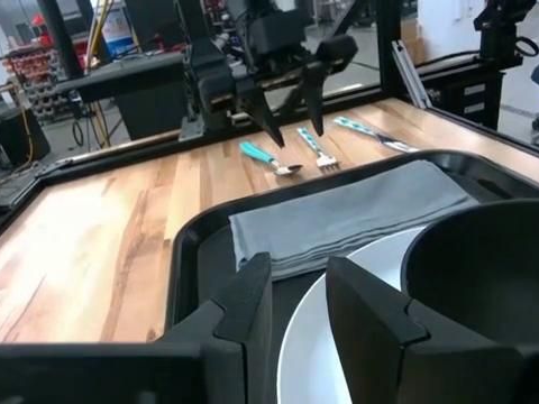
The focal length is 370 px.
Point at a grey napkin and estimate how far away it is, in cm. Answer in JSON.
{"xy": [305, 229], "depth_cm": 37.6}
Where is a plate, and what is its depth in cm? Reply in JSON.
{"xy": [311, 377], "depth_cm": 22.1}
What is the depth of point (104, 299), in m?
0.362
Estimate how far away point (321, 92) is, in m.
0.419
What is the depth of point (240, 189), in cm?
50.6
